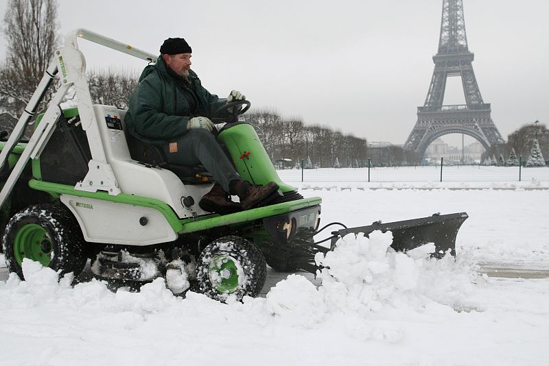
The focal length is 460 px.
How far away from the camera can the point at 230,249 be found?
340cm

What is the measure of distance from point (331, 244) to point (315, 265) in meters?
0.66

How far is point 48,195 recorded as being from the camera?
433 centimetres

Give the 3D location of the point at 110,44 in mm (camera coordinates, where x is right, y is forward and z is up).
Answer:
(-1550, 4398, 1316)

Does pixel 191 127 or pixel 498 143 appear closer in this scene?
pixel 191 127

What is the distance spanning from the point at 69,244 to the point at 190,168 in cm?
118

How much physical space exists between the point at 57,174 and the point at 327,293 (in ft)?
8.37

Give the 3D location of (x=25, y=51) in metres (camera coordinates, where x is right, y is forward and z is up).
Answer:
(-10.79, 20.09, 5.71)

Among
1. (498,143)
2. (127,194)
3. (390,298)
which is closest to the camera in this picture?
(390,298)

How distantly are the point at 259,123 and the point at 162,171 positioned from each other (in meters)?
33.7

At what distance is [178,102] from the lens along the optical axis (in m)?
4.05

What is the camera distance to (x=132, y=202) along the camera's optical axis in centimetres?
362

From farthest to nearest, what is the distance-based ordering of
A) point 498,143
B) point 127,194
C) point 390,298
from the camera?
point 498,143 → point 127,194 → point 390,298

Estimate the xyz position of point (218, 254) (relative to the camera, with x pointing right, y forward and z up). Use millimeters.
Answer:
(-414, 3436, -530)

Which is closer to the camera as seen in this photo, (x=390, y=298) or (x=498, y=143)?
(x=390, y=298)

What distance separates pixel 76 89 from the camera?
3.86 metres

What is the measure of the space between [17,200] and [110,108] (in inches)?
53.3

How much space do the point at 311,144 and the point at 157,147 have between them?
39120 millimetres

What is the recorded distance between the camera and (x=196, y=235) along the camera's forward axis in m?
3.80

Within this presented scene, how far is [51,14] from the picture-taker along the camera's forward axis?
20.3 m

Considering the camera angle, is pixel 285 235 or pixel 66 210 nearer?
pixel 285 235

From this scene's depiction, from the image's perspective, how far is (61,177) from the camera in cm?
400

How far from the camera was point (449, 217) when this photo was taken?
12.4ft
